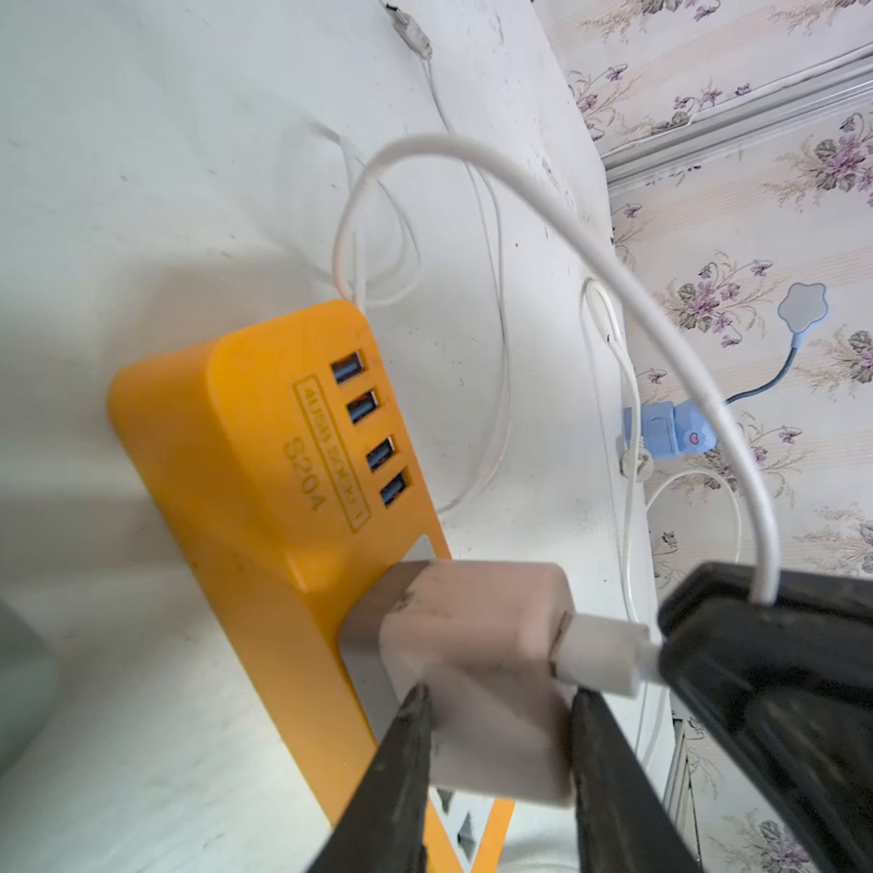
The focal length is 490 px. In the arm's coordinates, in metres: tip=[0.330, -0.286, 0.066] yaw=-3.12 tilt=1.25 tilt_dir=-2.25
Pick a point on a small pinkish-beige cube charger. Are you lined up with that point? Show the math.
Small pinkish-beige cube charger: pixel (476, 642)
Spot straight below the gripper: (505, 707)
Gap right in the picture ≈ -0.015 m
Gap up in the picture ≈ 0.012 m
Picture right, in the arm's axes = (cos(yaw), sin(yaw)) = (cos(-3.12), sin(-3.12)) = (-1.000, -0.022)
Picture up, in the arm's axes = (-sin(yaw), cos(yaw)) = (0.022, -1.000)
Move = gap right × picture right + gap up × picture up = -0.015 × (-1.000, -0.022) + 0.012 × (0.022, -1.000) = (0.015, -0.012) m
Target = tip + move = (0.330, -0.286) + (0.015, -0.012) = (0.345, -0.298) m
Length of the move = √(0.015² + (-0.012)²) = 0.019 m
Lined up (within 0.02 m)? 0.019 < 0.02, so yes
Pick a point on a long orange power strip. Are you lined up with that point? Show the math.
Long orange power strip: pixel (265, 467)
Spot straight below the gripper: (505, 707)
Gap right in the picture ≈ -0.038 m
Gap up in the picture ≈ 0.040 m
Picture right, in the arm's axes = (cos(yaw), sin(yaw)) = (cos(-3.12), sin(-3.12)) = (-1.000, -0.022)
Picture up, in the arm's axes = (-sin(yaw), cos(yaw)) = (0.022, -1.000)
Move = gap right × picture right + gap up × picture up = -0.038 × (-1.000, -0.022) + 0.040 × (0.022, -1.000) = (0.039, -0.039) m
Target = tip + move = (0.330, -0.286) + (0.039, -0.039) = (0.369, -0.325) m
Length of the move = √(0.039² + (-0.039)²) = 0.055 m
Lined up (within 0.02 m)? 0.055 ≥ 0.02, so no
